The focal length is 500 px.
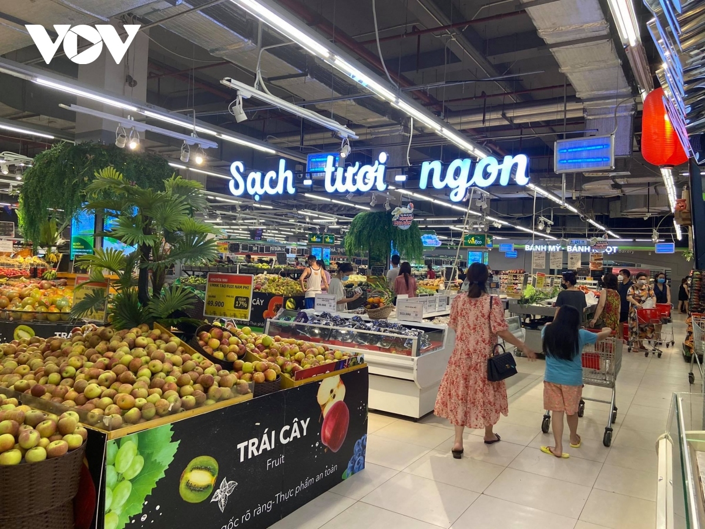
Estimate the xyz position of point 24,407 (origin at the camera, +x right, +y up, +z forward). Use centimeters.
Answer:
(-146, -64, 222)

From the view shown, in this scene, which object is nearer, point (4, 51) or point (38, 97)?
point (4, 51)

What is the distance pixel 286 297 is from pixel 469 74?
20.7ft

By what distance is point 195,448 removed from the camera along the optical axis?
8.59ft

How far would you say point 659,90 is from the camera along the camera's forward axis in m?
5.58

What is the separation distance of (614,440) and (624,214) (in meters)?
19.0

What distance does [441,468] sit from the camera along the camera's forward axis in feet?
13.5

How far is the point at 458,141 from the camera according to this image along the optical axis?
8.27 meters

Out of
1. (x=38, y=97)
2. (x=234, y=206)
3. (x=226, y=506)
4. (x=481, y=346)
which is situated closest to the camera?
(x=226, y=506)

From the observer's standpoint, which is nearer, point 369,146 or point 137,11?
point 137,11

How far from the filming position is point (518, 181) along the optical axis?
26.8ft

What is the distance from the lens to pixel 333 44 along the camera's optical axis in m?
4.84

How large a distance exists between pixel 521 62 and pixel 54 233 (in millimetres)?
9532

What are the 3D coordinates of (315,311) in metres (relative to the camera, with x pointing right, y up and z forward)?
(-0.51, -0.64, 6.82)

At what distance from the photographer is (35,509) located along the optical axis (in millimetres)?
1950

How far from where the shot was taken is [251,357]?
344 cm

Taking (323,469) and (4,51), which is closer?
(323,469)

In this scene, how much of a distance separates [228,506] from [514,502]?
6.67ft

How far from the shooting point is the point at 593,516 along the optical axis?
3.40 m

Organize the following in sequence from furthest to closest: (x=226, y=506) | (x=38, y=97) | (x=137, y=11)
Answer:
(x=38, y=97), (x=137, y=11), (x=226, y=506)

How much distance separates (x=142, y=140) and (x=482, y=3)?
26.3ft

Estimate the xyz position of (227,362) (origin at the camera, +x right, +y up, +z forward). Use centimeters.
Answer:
(-82, -64, 326)

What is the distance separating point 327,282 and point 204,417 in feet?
25.8
